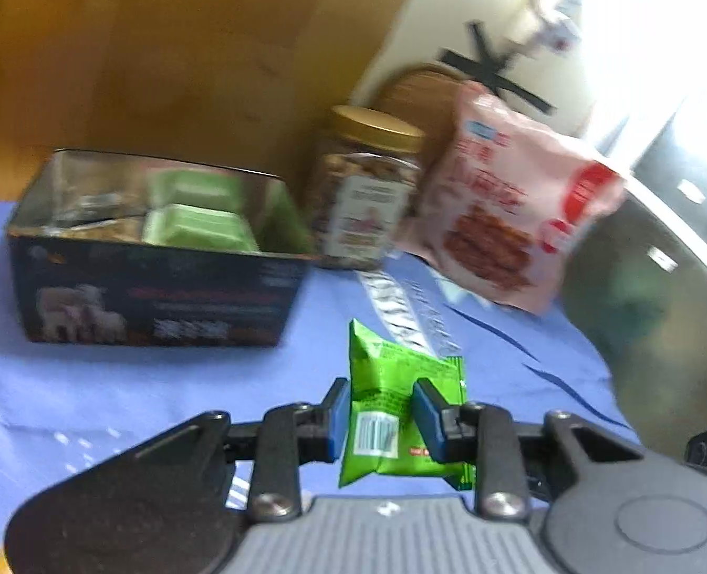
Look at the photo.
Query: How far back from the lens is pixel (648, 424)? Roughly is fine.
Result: 464 millimeters or so.
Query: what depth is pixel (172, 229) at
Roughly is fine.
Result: Roughly 279 millimeters from the viewpoint.
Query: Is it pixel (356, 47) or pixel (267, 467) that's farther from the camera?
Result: It would be pixel (356, 47).
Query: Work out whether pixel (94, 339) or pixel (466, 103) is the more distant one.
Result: That's pixel (466, 103).
